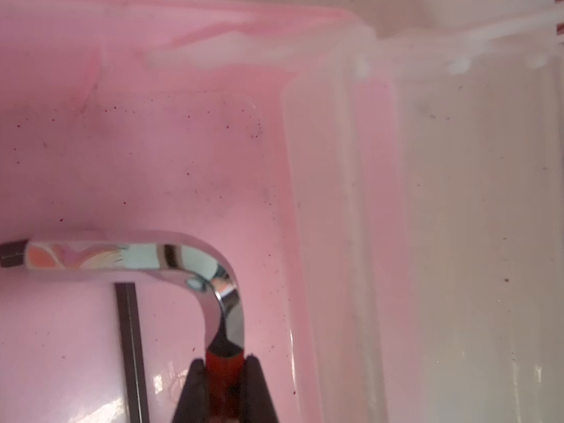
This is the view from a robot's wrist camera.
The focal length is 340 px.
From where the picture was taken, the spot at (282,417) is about 196 mm away.
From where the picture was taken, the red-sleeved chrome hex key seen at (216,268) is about 84 mm away.
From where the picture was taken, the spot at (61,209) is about 118 mm away.
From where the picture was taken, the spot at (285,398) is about 197 mm away.
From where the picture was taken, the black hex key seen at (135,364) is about 137 mm away.
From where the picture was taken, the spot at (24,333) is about 113 mm away.
